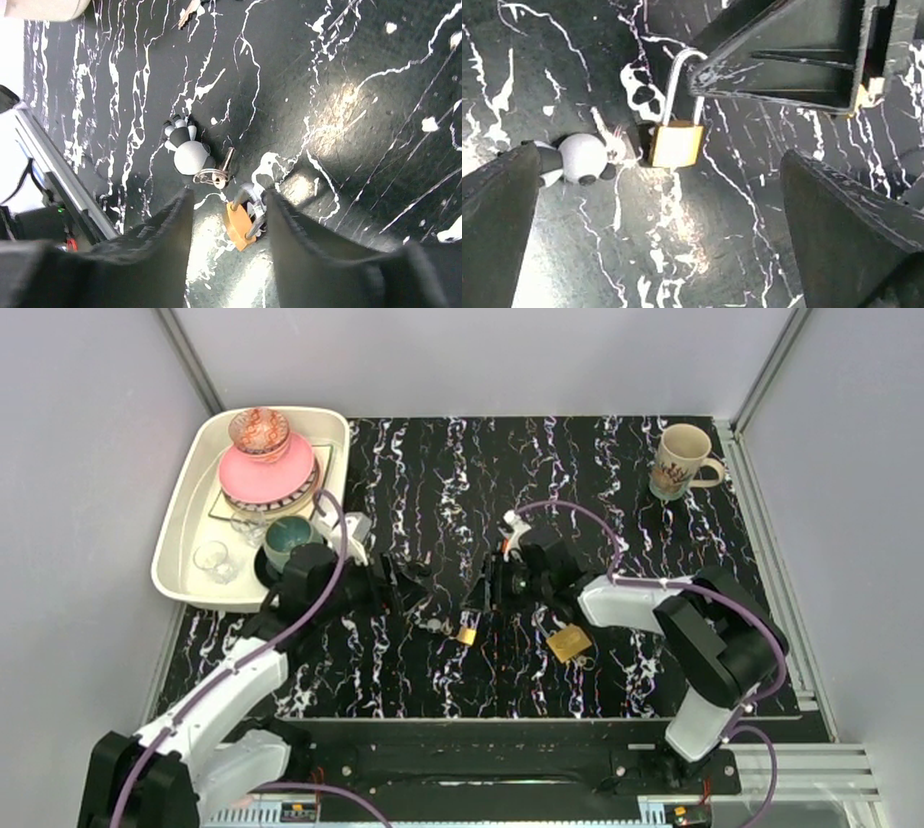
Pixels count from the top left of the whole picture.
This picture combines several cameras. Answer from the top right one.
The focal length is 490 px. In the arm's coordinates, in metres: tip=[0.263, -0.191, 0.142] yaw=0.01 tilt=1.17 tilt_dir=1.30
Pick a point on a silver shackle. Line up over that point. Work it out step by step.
Silver shackle: at (670, 95)
Going straight down, the gripper lands at: (522, 177)
Gap right in the picture ~ 0.088 m
Gap up in the picture ~ 0.054 m
Picture right, in the arm's axes = (cos(yaw), sin(yaw)) = (cos(0.01), sin(0.01)) = (1.000, 0.010)
Picture up, in the arm's axes = (-sin(yaw), cos(yaw)) = (-0.010, 1.000)
Move = gap right * picture right + gap up * picture up = 0.088 * (1.000, 0.010) + 0.054 * (-0.010, 1.000) = (0.087, 0.055) m
New position = tip + move = (0.263, -0.191) + (0.087, 0.055) = (0.350, -0.136) m
Distance to move = sqrt(0.087**2 + 0.055**2) = 0.103 m
Lined up to begin with (within 0.02 m)? 0.103 >= 0.02, so no
